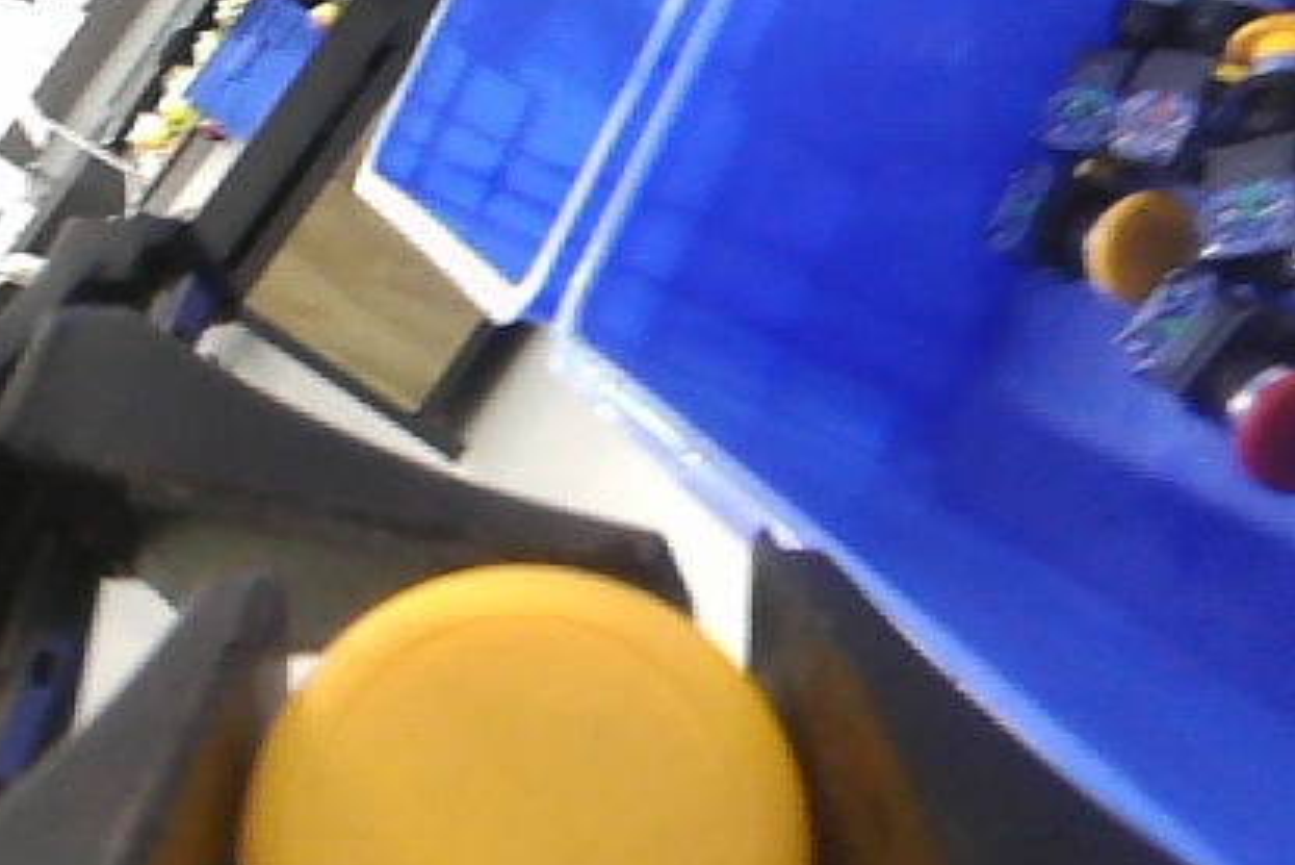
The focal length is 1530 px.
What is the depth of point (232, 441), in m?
0.17
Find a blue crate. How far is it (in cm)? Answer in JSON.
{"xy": [550, 39], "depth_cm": 98.9}
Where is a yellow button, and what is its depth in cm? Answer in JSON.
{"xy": [532, 829], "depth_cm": 9.6}
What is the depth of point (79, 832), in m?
0.08
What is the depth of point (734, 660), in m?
0.10
